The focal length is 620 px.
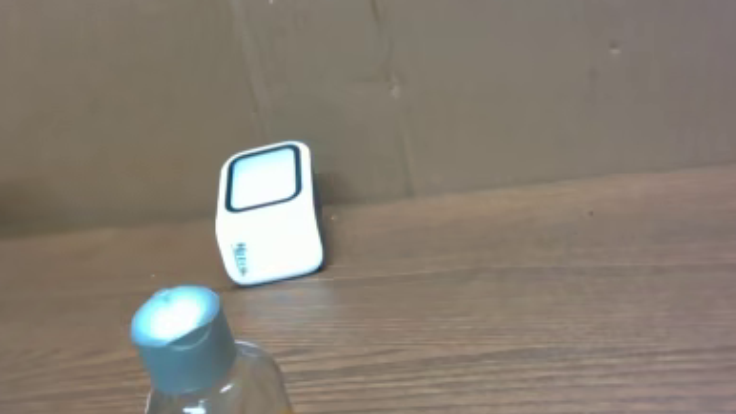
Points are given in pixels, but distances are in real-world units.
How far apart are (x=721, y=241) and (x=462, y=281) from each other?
0.593ft

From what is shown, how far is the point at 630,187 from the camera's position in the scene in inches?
22.44

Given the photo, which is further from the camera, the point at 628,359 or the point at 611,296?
the point at 611,296

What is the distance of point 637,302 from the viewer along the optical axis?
418 millimetres

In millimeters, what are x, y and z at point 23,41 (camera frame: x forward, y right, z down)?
(693, -404, -196)

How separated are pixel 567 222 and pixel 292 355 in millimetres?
256

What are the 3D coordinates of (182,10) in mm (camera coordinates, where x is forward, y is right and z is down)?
(628, -192, -202)

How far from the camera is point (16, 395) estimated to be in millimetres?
455

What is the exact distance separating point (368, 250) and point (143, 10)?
0.350m

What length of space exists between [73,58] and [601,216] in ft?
1.901

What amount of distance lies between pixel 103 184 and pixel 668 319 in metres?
0.640

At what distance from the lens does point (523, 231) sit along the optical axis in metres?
0.535

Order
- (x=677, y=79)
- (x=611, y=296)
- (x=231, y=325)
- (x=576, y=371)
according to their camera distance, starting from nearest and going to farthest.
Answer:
(x=576, y=371), (x=611, y=296), (x=231, y=325), (x=677, y=79)

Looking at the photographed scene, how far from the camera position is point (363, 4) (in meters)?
0.582

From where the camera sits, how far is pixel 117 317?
0.542 m

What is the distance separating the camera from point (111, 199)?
0.766 metres

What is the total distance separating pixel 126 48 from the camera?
663mm

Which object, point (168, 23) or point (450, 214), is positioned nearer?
point (450, 214)

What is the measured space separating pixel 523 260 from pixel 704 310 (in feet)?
0.426

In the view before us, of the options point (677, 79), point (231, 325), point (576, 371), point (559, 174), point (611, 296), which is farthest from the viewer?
point (559, 174)

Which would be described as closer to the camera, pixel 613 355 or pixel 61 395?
pixel 613 355

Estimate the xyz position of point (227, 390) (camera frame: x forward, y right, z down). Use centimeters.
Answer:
(18.2, -4.3, 5.6)

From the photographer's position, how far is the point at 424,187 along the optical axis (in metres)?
0.649
